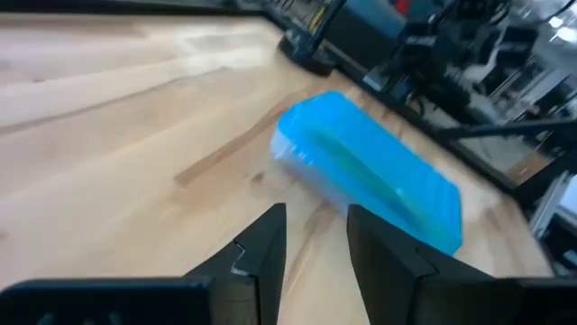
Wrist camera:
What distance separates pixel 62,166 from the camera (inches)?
8 in.

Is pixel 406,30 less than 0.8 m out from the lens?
Yes.

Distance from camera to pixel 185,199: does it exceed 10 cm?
Yes.

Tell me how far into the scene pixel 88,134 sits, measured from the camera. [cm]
22 cm.

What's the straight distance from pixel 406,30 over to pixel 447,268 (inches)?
20 in.

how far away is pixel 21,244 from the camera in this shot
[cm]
15 cm.

